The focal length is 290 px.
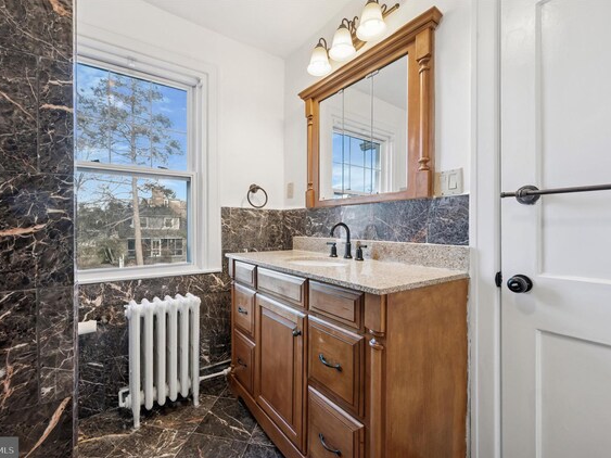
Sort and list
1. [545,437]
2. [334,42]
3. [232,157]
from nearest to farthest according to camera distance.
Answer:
[545,437], [334,42], [232,157]

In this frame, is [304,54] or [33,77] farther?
[304,54]

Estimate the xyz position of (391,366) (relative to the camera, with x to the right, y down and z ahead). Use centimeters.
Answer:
(28, 45, 96)

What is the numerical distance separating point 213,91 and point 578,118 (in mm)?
2037

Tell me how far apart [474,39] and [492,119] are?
363 millimetres

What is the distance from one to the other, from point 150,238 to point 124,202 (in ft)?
0.94

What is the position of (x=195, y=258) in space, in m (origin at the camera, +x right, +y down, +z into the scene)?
(-0.81, 0.22, 2.09)

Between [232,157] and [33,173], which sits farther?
[232,157]

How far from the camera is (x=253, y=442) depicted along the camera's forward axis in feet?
4.94

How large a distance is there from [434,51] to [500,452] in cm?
176

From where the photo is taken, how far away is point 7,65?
2.32 ft

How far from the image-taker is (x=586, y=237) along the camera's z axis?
1014mm

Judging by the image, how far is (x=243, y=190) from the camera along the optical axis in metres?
2.25

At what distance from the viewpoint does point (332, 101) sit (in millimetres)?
2012

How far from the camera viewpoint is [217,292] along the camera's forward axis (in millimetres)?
2101

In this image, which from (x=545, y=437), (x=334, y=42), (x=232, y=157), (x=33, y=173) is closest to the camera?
(x=33, y=173)

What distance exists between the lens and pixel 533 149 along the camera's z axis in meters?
1.12

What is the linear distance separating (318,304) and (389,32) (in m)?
1.52

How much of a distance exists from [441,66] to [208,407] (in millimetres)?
2290

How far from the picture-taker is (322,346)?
1.15 meters

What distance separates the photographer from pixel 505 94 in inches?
46.9

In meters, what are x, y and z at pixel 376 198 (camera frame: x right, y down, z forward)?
(0.40, -0.18, 1.69)

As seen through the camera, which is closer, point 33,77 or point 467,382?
point 33,77
